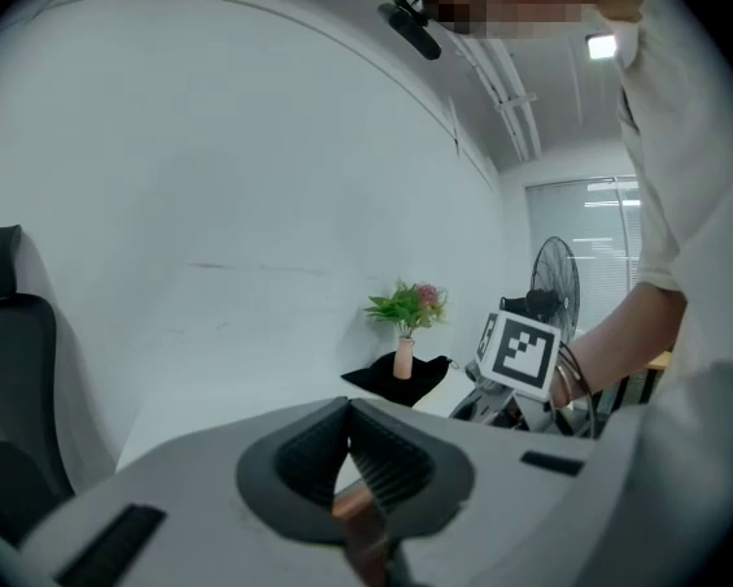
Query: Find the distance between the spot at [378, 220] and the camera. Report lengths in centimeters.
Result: 67.0 cm
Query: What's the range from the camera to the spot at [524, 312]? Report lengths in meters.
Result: 1.786 m
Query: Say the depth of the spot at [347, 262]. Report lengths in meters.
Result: 0.586 m
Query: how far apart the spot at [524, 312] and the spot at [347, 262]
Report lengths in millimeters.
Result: 2137 mm
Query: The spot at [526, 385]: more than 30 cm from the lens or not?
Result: No
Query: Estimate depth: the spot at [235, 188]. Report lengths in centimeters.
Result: 37.1 cm
